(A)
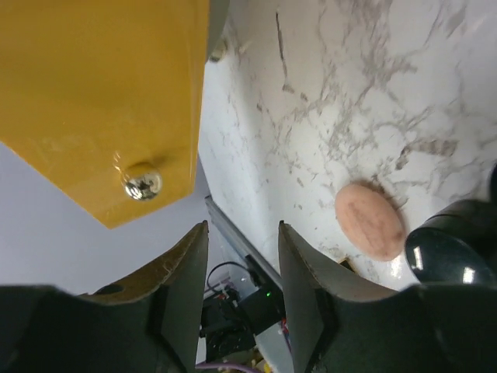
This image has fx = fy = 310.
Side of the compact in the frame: right.
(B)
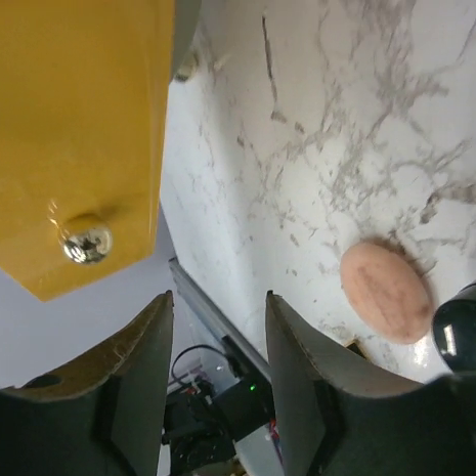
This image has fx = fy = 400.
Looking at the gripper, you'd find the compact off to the right in this shot.
